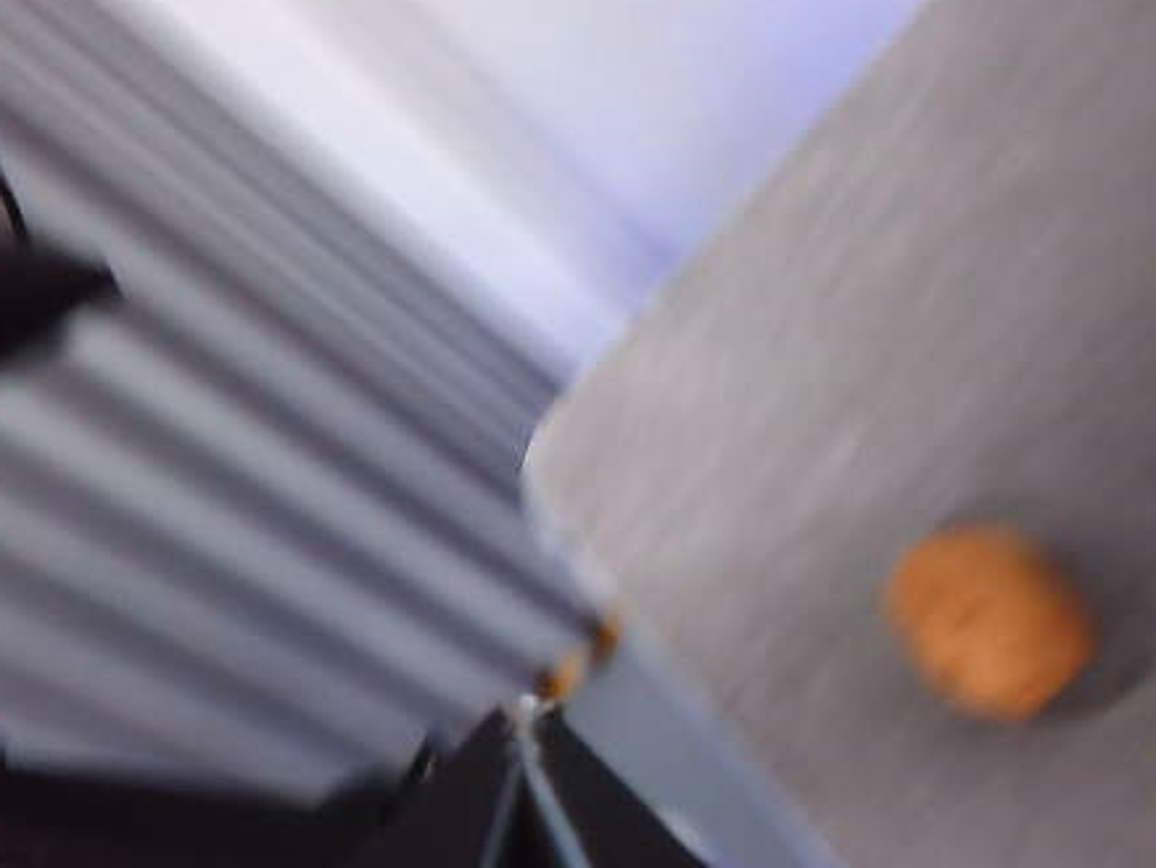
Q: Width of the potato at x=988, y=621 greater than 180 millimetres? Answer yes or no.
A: No.
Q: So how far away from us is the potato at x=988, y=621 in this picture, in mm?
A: Approximately 454 millimetres.
